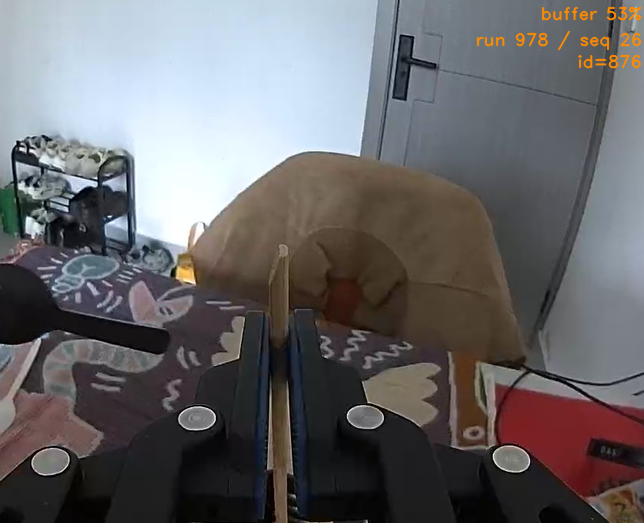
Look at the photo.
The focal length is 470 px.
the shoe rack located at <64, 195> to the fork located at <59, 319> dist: 222 centimetres
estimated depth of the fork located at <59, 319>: 16 centimetres
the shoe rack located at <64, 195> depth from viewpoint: 204 centimetres
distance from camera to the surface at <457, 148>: 163 centimetres
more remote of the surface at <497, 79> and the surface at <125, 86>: the surface at <125, 86>
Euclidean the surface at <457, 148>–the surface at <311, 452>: 169 centimetres
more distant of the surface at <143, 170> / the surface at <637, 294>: the surface at <143, 170>
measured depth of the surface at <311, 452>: 8 centimetres
